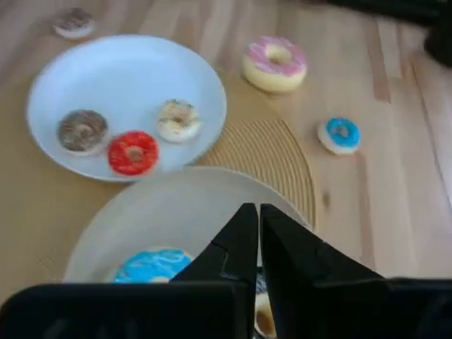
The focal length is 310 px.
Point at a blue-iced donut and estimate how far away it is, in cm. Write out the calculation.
Position in the image: (340, 137)
Endpoints: (318, 136), (360, 136)
Apparent size = 360 - 318 = 42 px
Actual size ≈ 4.8 cm
Distance from the camera = focal length · actual size / apparent size = 310 · 4.8 / 42 = 35.4 cm
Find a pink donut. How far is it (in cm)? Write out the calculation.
Position in the image: (287, 69)
Endpoints: (247, 50), (305, 60)
Apparent size = √((305 - 247)² + (60 - 50)²) = 59 px
Actual size ≈ 7.5 cm
Distance from the camera = focal length · actual size / apparent size = 310 · 7.5 / 59 = 39.4 cm
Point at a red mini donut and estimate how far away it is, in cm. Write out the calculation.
Position in the image: (133, 147)
Endpoints: (108, 153), (157, 153)
Apparent size = 157 - 108 = 49 px
Actual size ≈ 4.5 cm
Distance from the camera = focal length · actual size / apparent size = 310 · 4.5 / 49 = 28.5 cm
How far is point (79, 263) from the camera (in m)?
0.222
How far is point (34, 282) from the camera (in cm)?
23.4
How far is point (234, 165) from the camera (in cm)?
31.8
